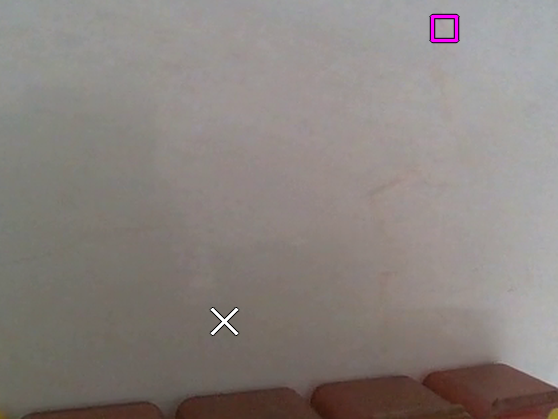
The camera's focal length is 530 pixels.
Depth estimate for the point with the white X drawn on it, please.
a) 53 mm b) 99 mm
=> b
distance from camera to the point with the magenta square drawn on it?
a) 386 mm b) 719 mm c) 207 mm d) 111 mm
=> d
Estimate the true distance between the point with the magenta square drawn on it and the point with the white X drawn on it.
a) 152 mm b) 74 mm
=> b
